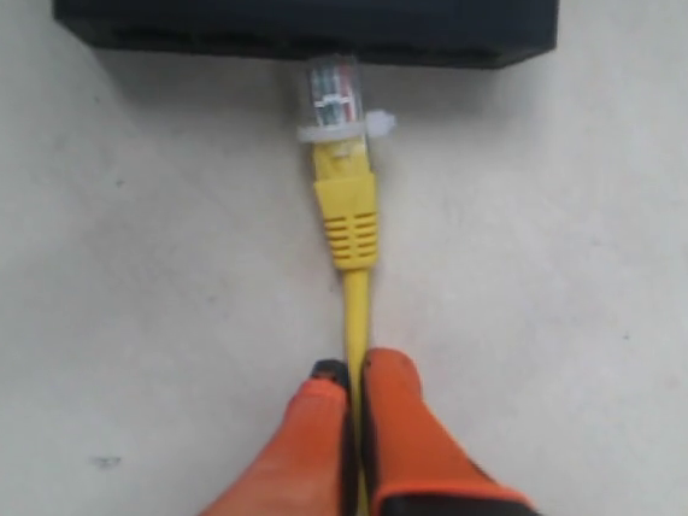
Say which is more distant from the camera: the spot at <519, 292> or the spot at <376, 437>. Tell me briefly.
=> The spot at <519, 292>, by depth.
the depth at the spot at <376, 238>? Tell me briefly.
=> About 11.7 cm from the camera.
How far back from the lens is the spot at <19, 6>? Tell me briefly.
=> 10.9 cm.
Measure the straight-line distance from the spot at <519, 292> to the spot at <339, 309>. Tell me briefly.
=> roughly 4.2 cm
does the camera sit more than 7.1 cm from the spot at <228, 349>
=> Yes
